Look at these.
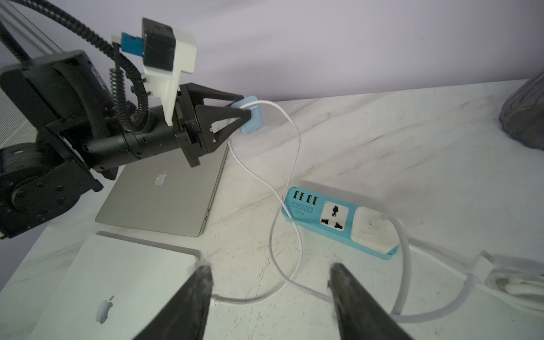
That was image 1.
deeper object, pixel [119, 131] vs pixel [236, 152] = pixel [236, 152]
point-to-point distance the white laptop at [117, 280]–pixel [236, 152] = 32.0 centimetres
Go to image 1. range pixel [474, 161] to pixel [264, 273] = 34.7 centimetres
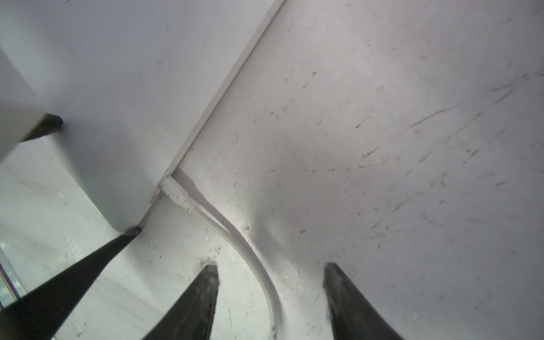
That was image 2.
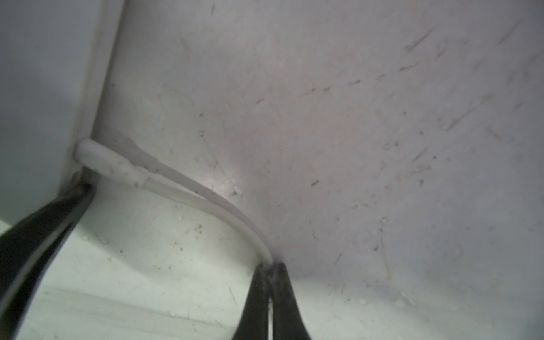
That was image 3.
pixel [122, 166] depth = 7.7 centimetres
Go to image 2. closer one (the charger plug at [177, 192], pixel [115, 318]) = the charger plug at [177, 192]
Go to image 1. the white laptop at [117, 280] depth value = 35.8 centimetres
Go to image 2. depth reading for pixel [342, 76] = 10.7 centimetres
